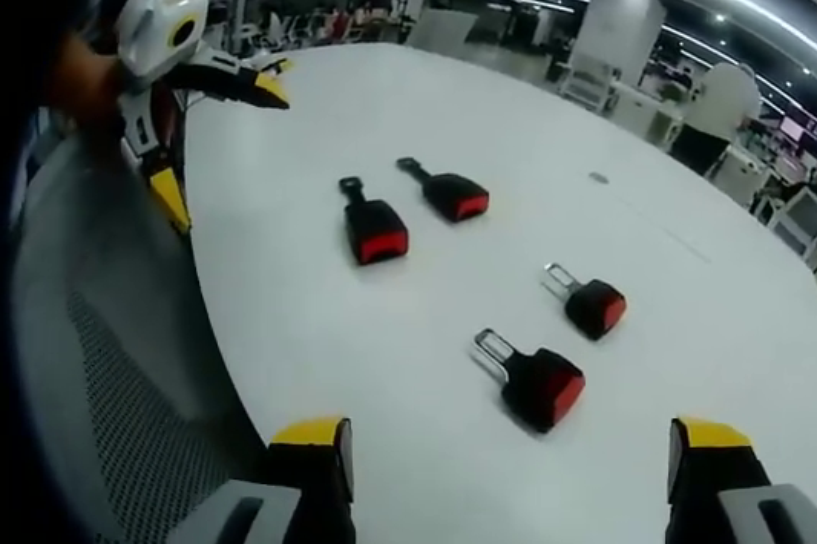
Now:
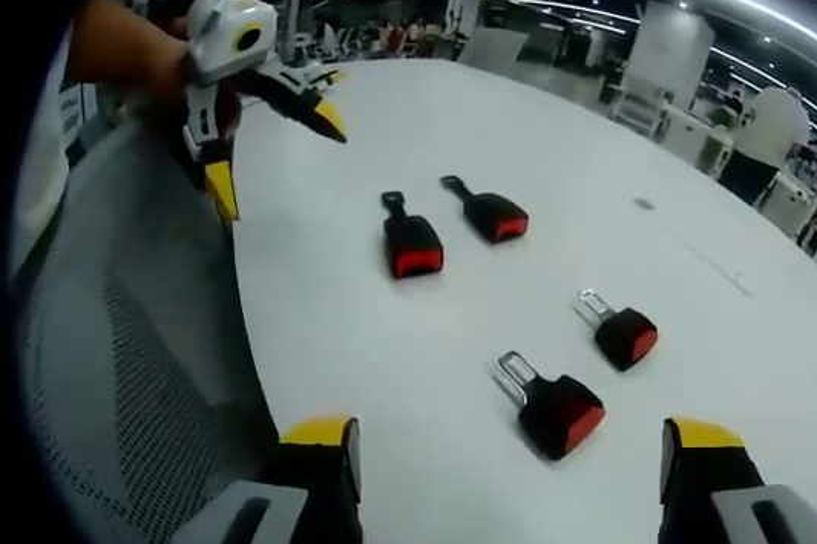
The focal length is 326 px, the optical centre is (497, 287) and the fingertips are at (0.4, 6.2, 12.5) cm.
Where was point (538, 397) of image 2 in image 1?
[519, 372]
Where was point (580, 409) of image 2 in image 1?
[562, 381]
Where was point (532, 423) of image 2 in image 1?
[516, 398]
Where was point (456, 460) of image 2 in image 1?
[444, 443]
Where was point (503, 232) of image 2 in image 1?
[464, 211]
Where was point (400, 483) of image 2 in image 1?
[390, 472]
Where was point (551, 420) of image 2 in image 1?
[534, 393]
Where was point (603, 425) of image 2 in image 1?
[584, 394]
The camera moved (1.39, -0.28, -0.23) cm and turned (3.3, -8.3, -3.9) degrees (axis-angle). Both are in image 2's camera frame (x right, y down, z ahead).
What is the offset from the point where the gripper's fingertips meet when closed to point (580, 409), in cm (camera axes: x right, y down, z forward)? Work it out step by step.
Same point in image 1: (562, 381)
Lens distortion: too large to triangulate
Estimated depth: about 20.7 cm
Right of the camera: about 5.6 cm
Down from the camera: about 8.4 cm
From the fingertips = (right, down, depth) - fingertips = (5.6, 8.4, 20.7) - (0.4, 6.2, 12.5) = (5.2, 2.2, 8.2) cm
Between the fingers? no
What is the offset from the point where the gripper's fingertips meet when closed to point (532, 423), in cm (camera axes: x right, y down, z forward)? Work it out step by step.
Same point in image 1: (516, 398)
Lens distortion: too large to triangulate
Estimated depth: about 21.2 cm
Right of the camera: about 2.4 cm
Down from the camera: about 9.5 cm
From the fingertips = (right, down, depth) - fingertips = (2.4, 9.5, 21.2) - (0.4, 6.2, 12.5) = (2.0, 3.3, 8.7) cm
Between the fingers? no
